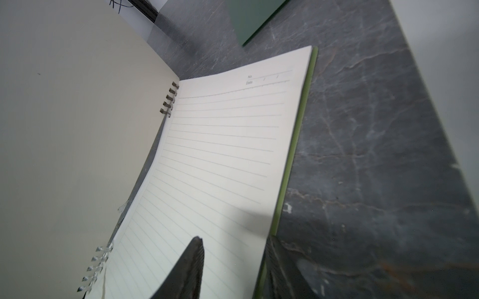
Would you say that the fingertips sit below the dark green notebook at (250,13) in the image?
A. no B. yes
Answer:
B. yes
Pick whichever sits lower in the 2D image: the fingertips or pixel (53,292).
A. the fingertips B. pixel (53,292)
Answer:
B. pixel (53,292)
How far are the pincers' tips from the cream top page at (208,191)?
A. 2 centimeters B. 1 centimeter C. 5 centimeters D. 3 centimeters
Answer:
C. 5 centimeters
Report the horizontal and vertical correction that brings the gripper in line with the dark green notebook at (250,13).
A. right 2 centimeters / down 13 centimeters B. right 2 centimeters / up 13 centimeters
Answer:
B. right 2 centimeters / up 13 centimeters
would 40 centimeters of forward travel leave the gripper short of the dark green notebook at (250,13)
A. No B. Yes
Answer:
A. No
